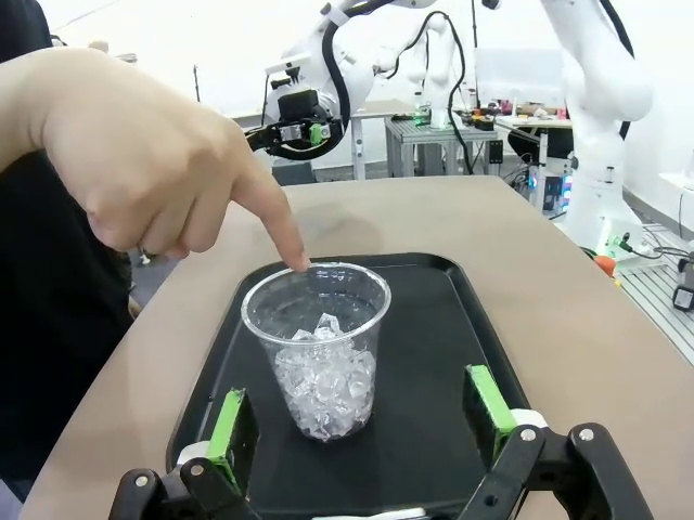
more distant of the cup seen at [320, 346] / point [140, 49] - Point [140, 49].
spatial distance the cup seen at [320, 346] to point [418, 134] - 2.204 meters.
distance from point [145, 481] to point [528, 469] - 0.099 meters.
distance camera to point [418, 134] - 2.183 meters.
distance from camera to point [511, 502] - 0.074 meters.
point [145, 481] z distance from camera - 0.083 meters.
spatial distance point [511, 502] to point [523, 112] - 2.582 meters.
